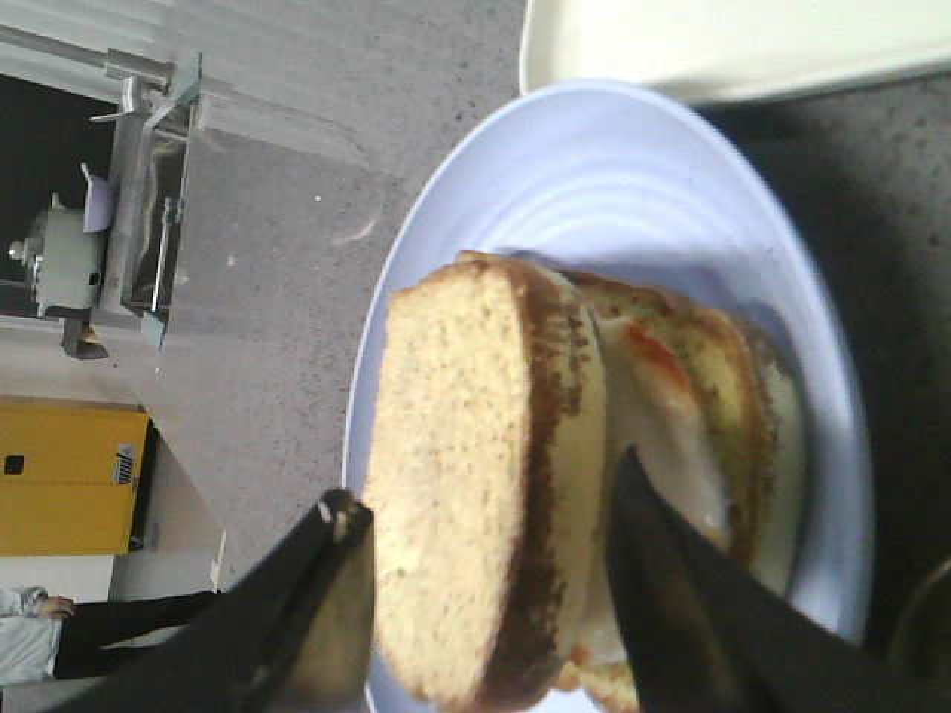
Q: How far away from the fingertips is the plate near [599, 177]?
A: 5 inches
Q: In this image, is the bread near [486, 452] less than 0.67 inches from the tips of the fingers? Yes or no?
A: no
